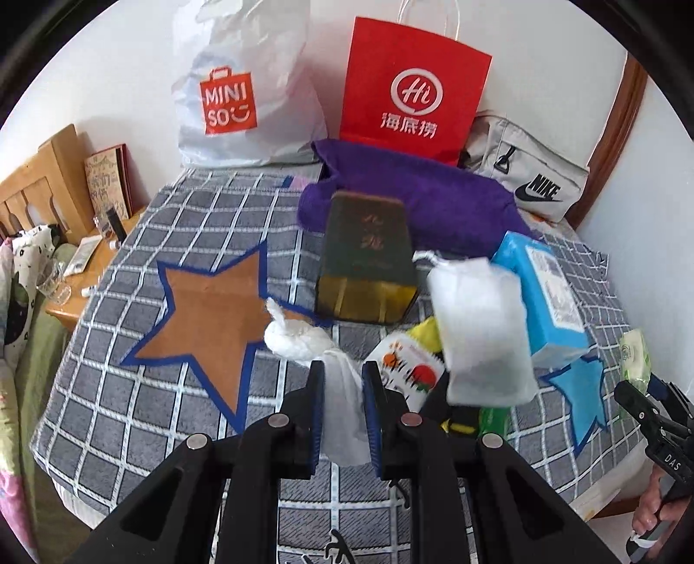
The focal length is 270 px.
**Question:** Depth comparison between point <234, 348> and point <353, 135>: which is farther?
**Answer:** point <353, 135>

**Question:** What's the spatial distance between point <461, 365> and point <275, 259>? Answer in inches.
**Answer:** 8.1

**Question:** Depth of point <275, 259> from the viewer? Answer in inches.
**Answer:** 10.7

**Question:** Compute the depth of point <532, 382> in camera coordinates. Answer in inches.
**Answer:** 6.5

